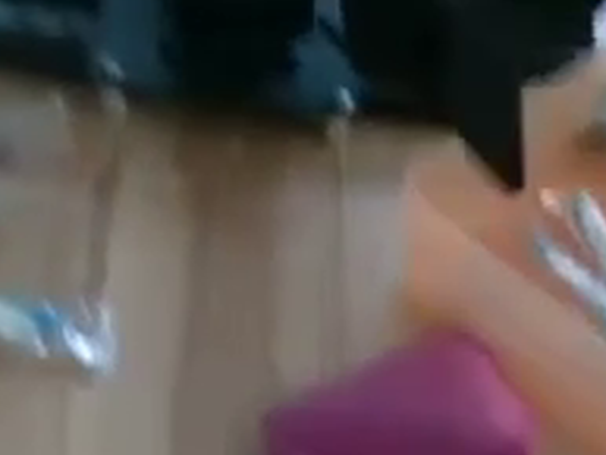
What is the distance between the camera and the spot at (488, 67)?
19.3 cm
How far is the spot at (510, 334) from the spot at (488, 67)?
25.7 cm
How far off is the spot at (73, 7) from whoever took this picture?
57.0 cm
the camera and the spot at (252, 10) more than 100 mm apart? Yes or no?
Yes
